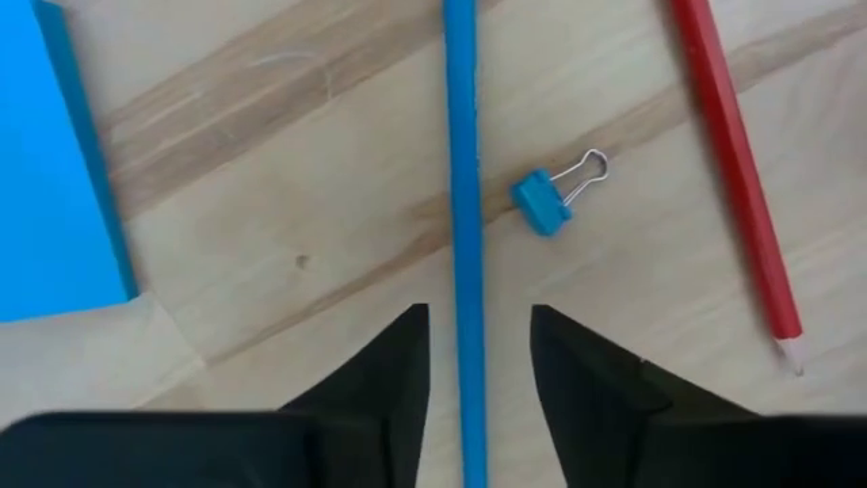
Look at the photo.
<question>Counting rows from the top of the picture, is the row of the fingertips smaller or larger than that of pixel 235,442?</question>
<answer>smaller</answer>
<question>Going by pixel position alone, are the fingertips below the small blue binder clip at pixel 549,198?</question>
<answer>yes</answer>
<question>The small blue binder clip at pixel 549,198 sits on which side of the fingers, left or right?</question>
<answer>right</answer>
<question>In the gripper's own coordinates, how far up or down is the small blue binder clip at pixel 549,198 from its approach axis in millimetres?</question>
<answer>28 up</answer>
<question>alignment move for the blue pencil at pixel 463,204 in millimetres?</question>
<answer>3 left, 26 up</answer>
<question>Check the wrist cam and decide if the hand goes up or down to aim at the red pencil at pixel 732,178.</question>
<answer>up</answer>
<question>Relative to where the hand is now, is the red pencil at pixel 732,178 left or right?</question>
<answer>right</answer>
